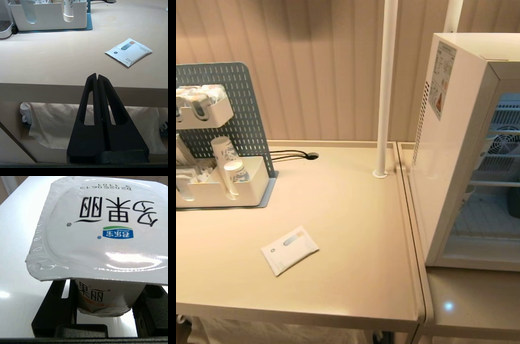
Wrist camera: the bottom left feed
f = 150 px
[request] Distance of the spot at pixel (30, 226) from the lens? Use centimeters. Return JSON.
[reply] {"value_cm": 22.2}
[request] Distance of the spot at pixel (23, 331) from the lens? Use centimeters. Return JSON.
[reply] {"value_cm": 13.7}
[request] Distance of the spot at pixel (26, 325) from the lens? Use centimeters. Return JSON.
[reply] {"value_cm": 14.0}
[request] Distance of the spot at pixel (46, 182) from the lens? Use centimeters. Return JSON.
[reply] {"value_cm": 29.2}
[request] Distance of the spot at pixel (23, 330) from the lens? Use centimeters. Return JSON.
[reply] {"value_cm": 13.8}
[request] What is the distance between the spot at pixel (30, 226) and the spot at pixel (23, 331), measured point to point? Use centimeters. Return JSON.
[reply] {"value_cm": 14.4}
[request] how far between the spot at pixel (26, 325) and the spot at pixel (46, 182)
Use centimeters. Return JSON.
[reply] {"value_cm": 25.8}
